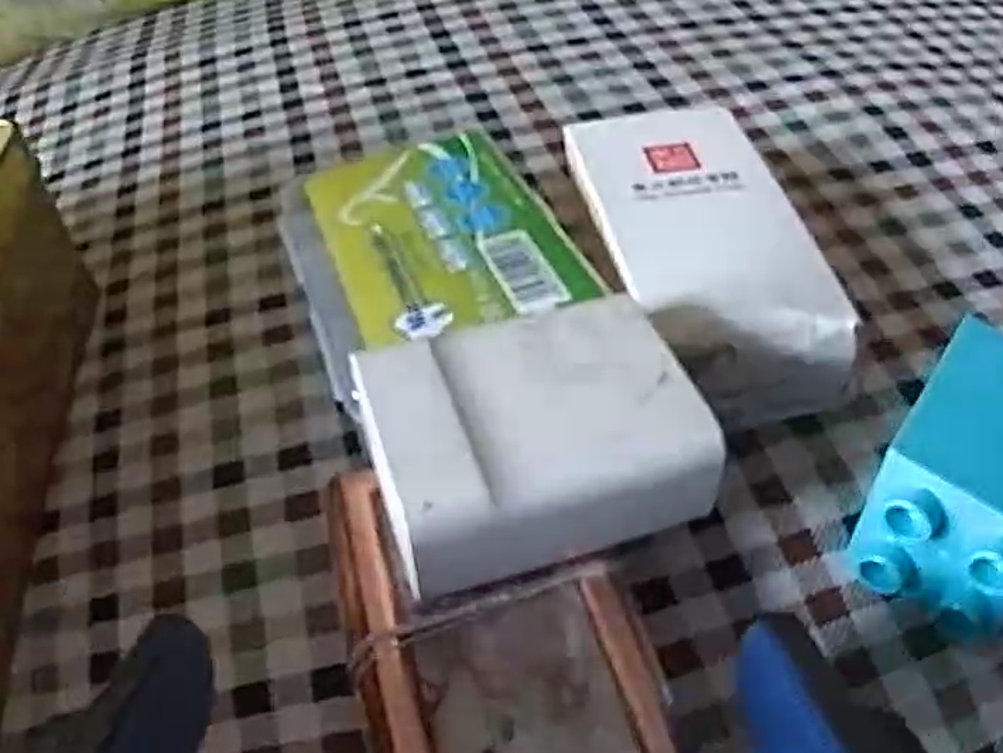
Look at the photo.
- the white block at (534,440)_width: 4.7 cm
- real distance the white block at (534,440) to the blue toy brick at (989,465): 6.9 cm
